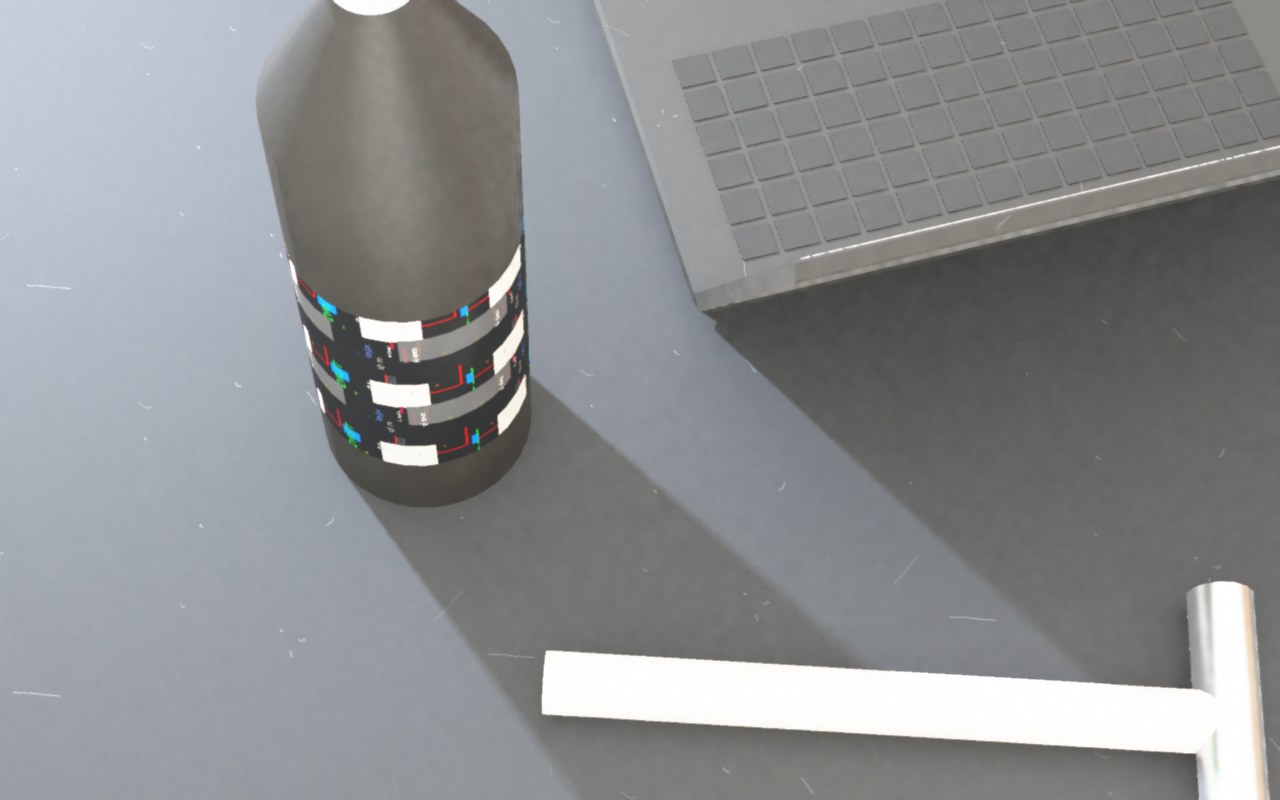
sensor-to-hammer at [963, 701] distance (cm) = 88.4
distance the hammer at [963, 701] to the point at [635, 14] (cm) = 36.5
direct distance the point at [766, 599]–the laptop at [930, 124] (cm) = 24.2
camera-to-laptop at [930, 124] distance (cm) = 102.6
